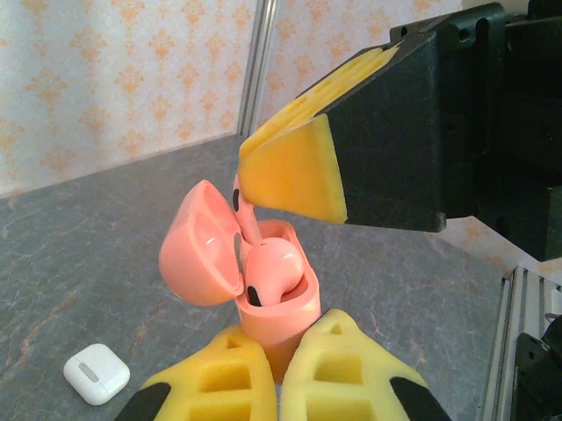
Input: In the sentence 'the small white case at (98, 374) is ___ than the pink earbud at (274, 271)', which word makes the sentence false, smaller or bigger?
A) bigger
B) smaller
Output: B) smaller
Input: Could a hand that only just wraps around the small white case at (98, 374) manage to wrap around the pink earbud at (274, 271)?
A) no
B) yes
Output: B) yes
